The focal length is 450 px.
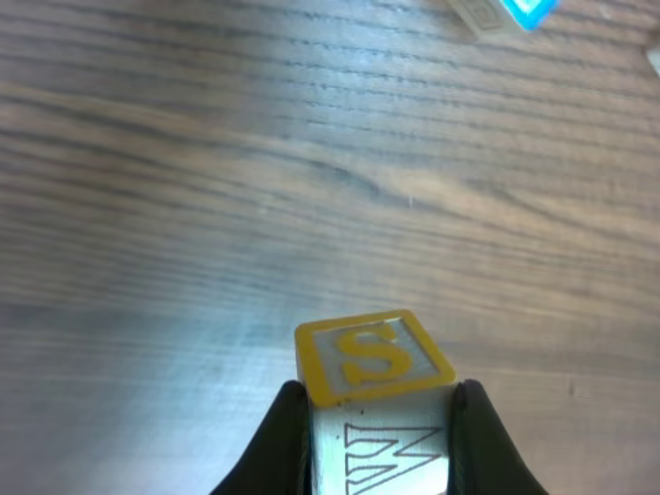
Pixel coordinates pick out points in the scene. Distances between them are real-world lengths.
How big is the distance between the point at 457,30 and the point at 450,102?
0.95 inches

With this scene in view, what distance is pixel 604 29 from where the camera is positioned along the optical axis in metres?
0.162

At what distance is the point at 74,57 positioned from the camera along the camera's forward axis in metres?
0.141

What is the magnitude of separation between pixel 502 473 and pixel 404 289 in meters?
0.130

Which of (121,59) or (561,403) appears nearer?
(121,59)

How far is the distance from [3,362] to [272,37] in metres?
0.149

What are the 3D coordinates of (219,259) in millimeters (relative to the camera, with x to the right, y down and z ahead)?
(-40, 4, 170)

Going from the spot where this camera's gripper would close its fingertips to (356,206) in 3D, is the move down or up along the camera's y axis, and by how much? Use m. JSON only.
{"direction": "up", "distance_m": 0.049}

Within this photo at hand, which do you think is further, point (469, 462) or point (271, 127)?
point (271, 127)

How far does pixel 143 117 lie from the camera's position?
0.149 metres

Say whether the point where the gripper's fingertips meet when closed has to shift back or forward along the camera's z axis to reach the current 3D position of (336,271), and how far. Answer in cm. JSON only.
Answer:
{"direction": "forward", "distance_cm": 8.5}

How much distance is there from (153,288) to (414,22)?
0.132 metres

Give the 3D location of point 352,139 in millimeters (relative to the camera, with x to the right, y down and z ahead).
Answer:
(9, -39, 162)

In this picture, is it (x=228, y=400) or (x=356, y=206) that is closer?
(x=356, y=206)

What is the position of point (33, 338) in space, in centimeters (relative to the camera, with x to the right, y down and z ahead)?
(-10.6, 3.3, 17.0)

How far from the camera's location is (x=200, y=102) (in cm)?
15.0

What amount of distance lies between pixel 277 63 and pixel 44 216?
0.091 meters

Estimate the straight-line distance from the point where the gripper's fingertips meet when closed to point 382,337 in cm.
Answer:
1.5

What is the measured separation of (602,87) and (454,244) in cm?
8.7

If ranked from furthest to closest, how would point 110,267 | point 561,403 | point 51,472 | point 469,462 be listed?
point 561,403 → point 51,472 → point 110,267 → point 469,462

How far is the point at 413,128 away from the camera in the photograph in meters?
0.164

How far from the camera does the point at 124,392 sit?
18.3 cm

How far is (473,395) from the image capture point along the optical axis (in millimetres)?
79

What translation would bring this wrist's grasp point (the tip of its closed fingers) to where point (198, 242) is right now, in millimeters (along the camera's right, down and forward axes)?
(-55, -36, 72)

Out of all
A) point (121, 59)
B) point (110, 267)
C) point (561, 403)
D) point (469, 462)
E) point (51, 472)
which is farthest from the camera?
point (561, 403)

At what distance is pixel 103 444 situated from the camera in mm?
190

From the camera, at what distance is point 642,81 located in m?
0.171
